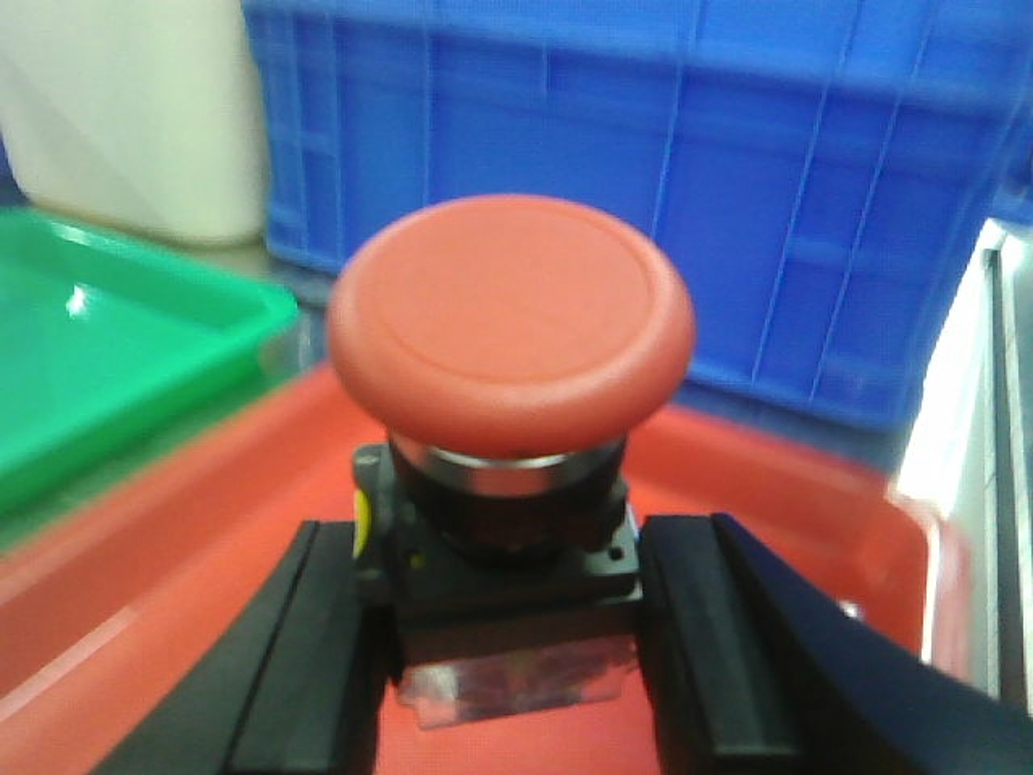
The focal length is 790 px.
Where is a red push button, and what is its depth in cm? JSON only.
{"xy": [507, 326], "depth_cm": 7.8}
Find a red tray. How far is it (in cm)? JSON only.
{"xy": [120, 596], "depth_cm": 24.9}
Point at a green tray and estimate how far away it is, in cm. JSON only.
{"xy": [123, 331], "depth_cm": 43.6}
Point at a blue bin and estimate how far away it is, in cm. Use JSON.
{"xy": [812, 152], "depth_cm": 34.2}
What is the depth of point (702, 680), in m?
0.083
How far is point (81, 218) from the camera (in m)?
0.595
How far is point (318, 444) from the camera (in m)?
0.320
